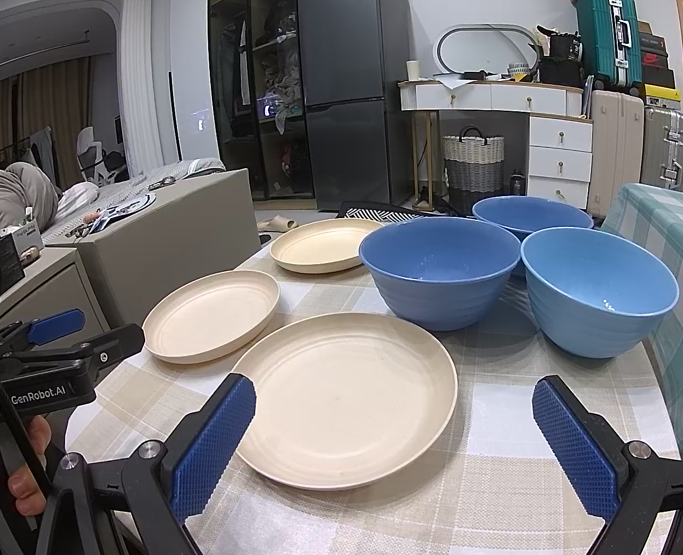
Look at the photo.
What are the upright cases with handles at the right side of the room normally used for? They are normally used for carrying clothes and belongings when travelling.
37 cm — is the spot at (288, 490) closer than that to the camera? Yes
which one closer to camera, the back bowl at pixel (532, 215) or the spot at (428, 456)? The spot at (428, 456)
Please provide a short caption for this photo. Cream plates and blue bowls on a checked tablecloth
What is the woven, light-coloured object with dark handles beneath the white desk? A woven basket.
